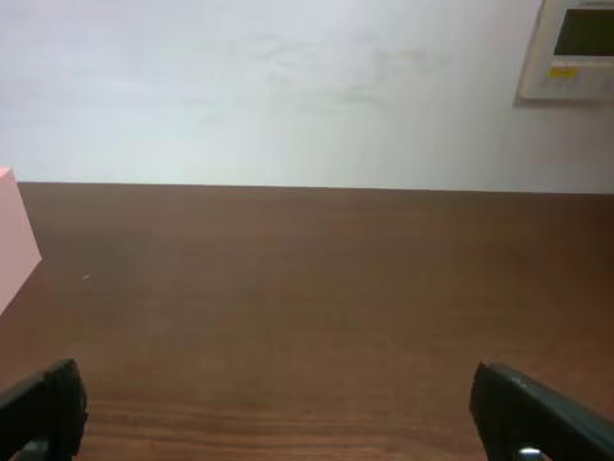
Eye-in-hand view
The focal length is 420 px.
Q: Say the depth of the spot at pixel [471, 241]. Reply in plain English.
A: Approximately 515mm.
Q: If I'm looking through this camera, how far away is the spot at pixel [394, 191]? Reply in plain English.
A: Estimated at 638mm.
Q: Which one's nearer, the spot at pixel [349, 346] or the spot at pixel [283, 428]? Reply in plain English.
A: That's the spot at pixel [283, 428].
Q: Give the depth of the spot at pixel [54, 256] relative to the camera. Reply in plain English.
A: Approximately 433mm.
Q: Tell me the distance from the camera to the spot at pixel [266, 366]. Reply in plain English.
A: 321mm.
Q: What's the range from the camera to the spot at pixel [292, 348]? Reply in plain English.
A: Roughly 340mm from the viewpoint.
